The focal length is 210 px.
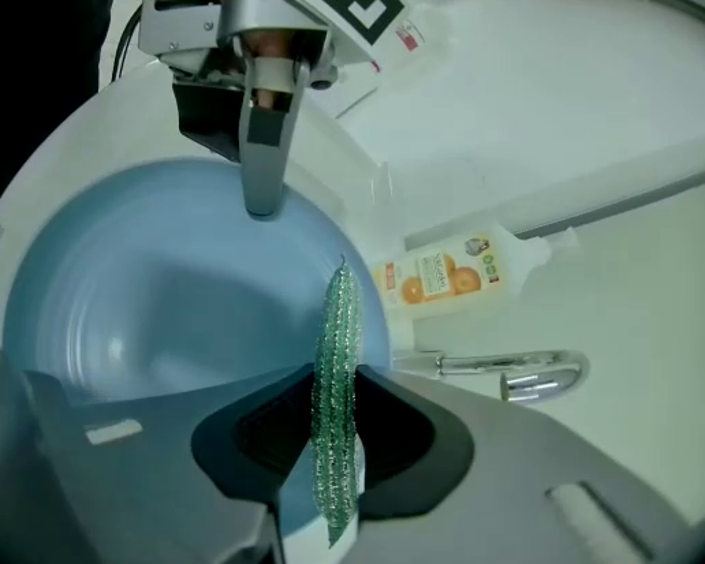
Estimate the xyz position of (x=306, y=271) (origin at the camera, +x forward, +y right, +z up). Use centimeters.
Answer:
(15.5, -3.5, 0.8)

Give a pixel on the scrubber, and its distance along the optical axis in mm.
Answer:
[339,387], 92 mm

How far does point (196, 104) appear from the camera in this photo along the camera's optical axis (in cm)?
9.3

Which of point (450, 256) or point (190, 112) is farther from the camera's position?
point (450, 256)

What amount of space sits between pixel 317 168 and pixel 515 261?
335mm

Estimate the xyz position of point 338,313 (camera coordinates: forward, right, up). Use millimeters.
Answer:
(104, -7, -16)

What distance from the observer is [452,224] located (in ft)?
1.233

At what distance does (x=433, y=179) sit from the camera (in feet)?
1.404

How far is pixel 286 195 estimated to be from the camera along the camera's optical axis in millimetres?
141

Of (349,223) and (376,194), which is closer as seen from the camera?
(349,223)

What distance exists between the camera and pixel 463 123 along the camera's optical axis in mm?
422

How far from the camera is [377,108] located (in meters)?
0.715

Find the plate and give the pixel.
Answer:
(153,305)

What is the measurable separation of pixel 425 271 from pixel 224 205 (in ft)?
0.791

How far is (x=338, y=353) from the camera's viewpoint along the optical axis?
9.9 cm

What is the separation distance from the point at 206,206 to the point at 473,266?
271 millimetres

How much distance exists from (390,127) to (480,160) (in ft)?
1.294

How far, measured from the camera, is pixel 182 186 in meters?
0.097
